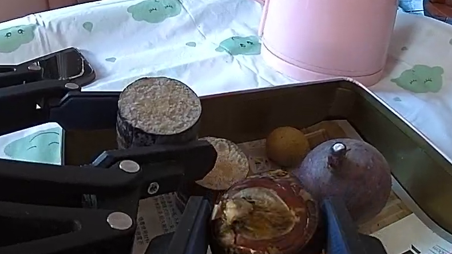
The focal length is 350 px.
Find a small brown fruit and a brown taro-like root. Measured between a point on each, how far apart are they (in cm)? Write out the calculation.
Small brown fruit: at (287, 146), depth ≈ 22.0 cm
Brown taro-like root: at (267, 234), depth ≈ 10.1 cm
Gap across the image ≈ 2.1 cm
Depth gap = 22.0 − 10.1 = 11.9 cm
Total distance = √(gap across the image² + depth gap²) = √(2.1² + 11.9²) = 12.1 cm
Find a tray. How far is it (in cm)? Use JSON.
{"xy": [430, 174], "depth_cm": 19.7}
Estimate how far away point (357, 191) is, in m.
0.167
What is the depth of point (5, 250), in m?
0.061
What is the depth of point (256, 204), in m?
0.106
